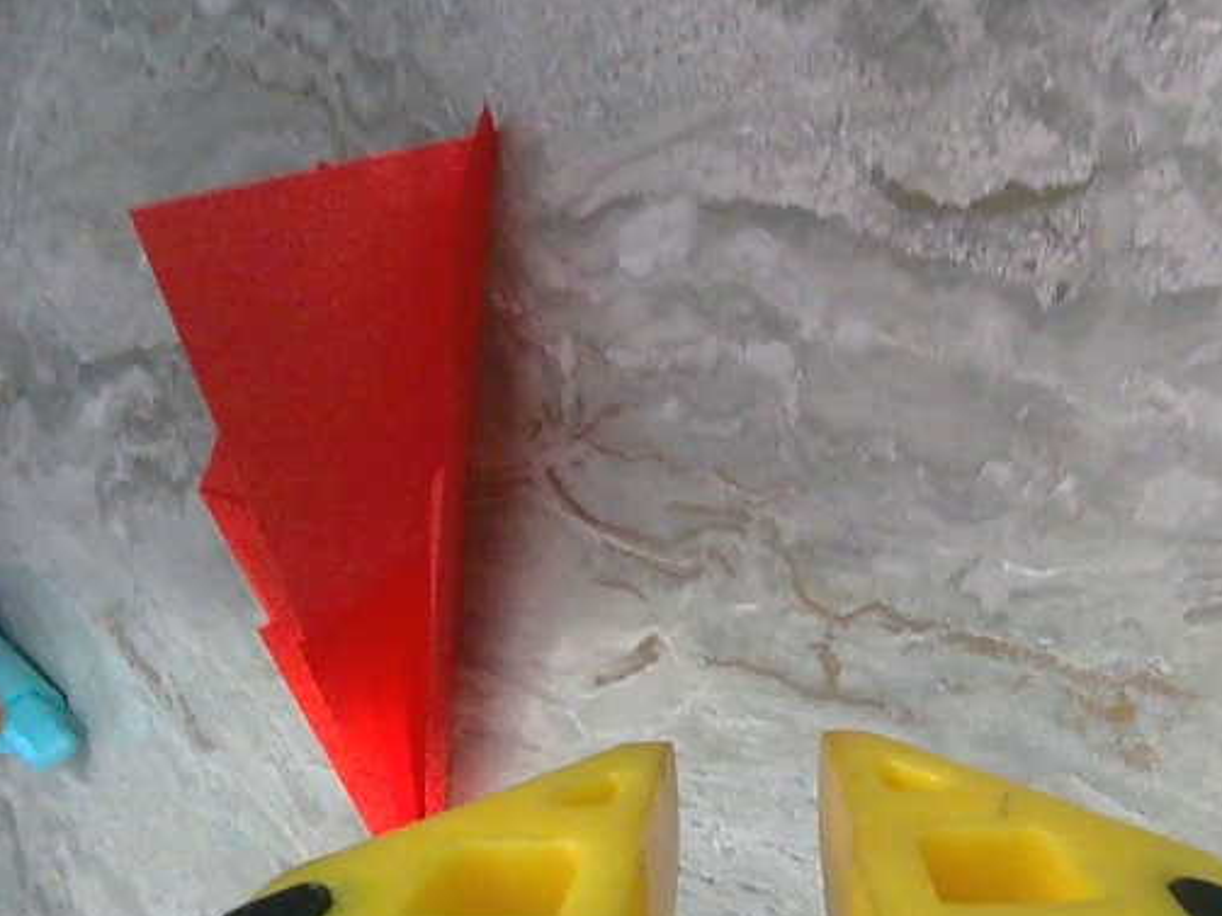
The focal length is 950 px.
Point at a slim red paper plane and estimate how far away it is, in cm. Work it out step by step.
Location: (324, 290)
Edges: (314, 170), (451, 724)
Span in the image = √((451 − 314)² + (724 − 170)²) = 571 px
Physical span ≈ 14.0 cm
Depth = focal length × physical span ÷ span in the image = 950 × 14.0 ÷ 571 = 23.3 cm
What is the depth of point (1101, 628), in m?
0.143
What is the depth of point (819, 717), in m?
0.174
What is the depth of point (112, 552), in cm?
41.2
